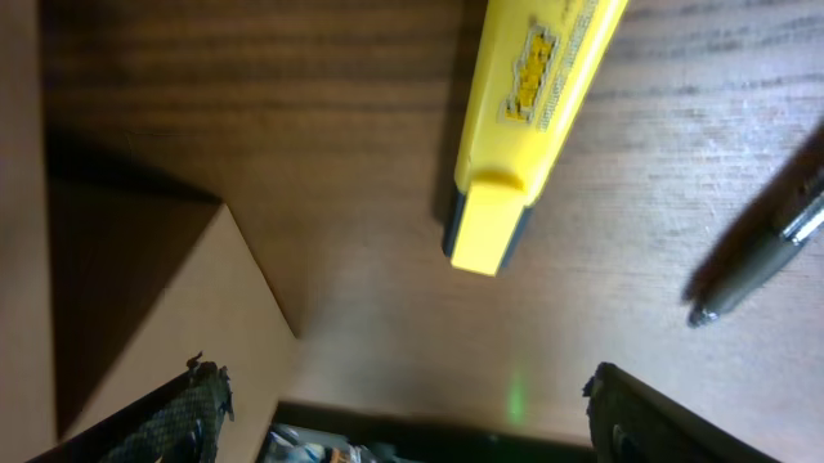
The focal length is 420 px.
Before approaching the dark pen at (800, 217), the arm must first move 0.103 m to the right and 0.029 m up.
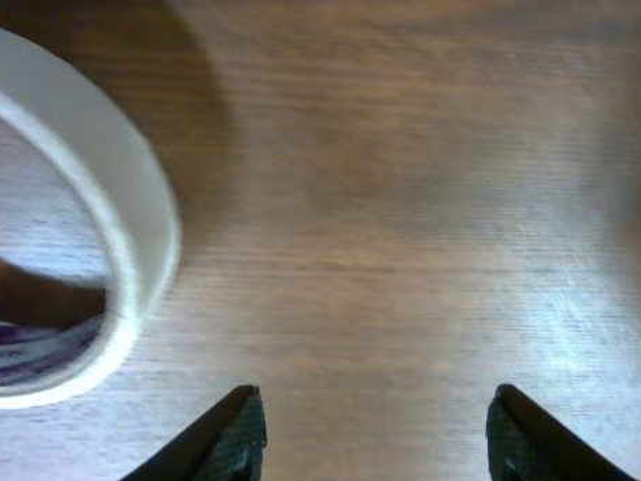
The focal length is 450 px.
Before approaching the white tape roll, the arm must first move 0.069 m to the left and 0.062 m up.
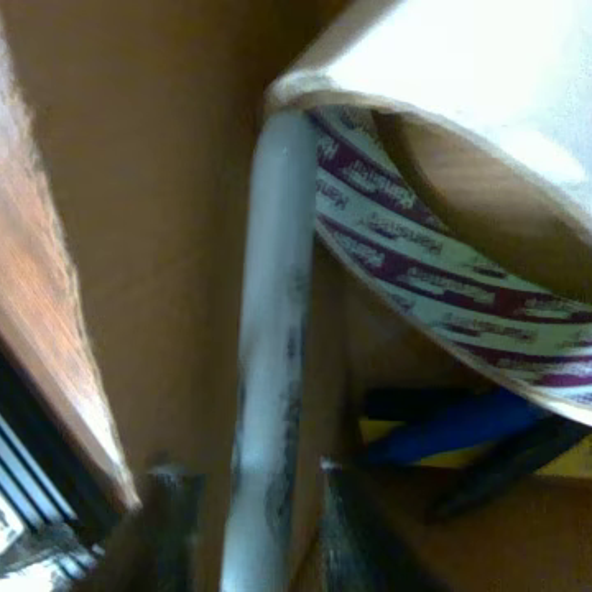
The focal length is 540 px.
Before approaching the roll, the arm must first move 0.036 m to the right and 0.057 m up.
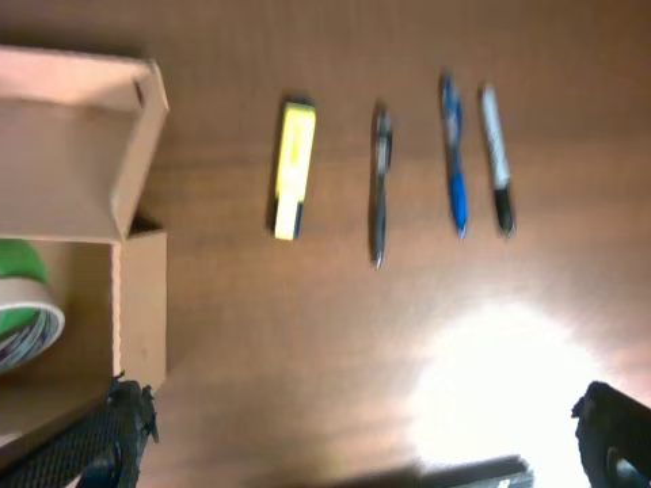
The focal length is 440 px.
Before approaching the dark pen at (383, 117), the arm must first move 0.014 m to the right and 0.010 m up.
